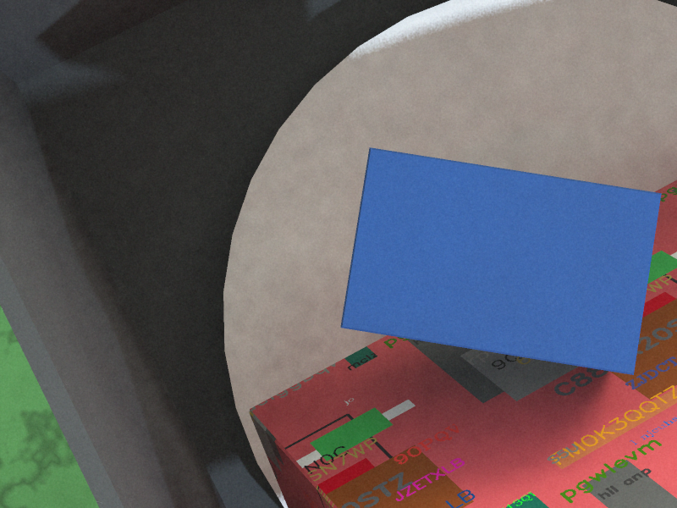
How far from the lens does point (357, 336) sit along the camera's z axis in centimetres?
61.2

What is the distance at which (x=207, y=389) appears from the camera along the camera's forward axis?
61.6cm

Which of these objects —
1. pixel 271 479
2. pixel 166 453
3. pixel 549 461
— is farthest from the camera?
pixel 271 479

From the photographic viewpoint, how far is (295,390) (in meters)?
0.522

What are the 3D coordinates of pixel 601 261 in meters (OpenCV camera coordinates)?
(0.071, 0.002, 0.436)

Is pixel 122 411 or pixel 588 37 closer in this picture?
pixel 122 411

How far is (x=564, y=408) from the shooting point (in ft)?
1.542

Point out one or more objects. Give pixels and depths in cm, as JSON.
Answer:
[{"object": "block", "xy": [501, 261], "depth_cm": 43.7}]

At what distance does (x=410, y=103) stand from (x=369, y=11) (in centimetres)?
4.3

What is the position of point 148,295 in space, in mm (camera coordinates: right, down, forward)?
(-73, 16, 618)

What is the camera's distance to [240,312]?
1.959 ft

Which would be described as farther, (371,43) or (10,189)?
(371,43)

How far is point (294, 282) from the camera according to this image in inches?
23.83

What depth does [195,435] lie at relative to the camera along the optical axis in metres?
0.615

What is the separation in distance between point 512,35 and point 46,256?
217mm

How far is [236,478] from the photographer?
2.015 feet

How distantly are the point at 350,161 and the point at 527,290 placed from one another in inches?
7.27

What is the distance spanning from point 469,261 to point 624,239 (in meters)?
0.042
